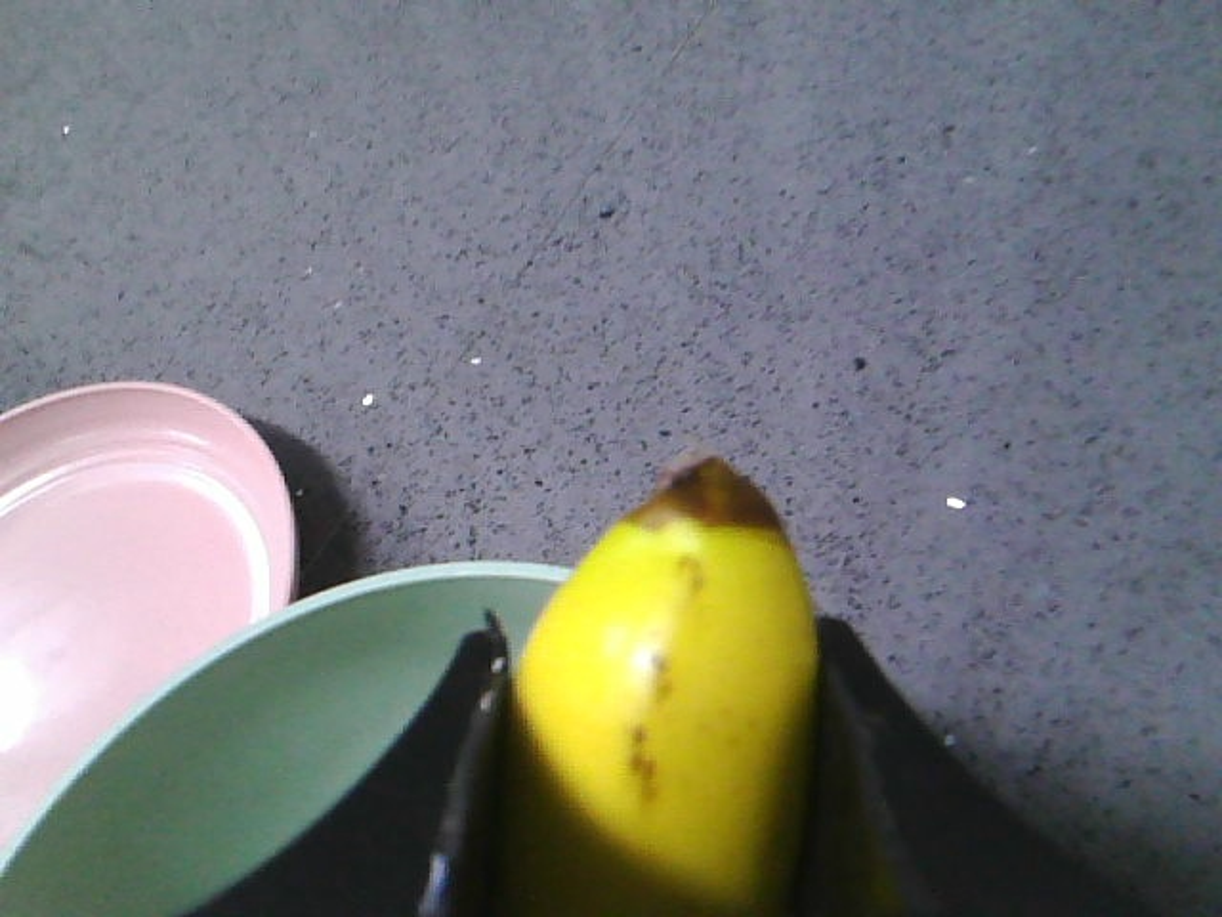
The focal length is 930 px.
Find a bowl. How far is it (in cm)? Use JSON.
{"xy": [252, 744], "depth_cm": 21.3}
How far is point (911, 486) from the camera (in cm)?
28.9
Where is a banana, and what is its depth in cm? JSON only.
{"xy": [659, 734], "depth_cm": 8.7}
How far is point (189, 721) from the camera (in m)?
0.204
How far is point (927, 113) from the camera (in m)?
0.377
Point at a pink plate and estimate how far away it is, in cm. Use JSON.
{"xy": [149, 539], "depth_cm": 33.6}
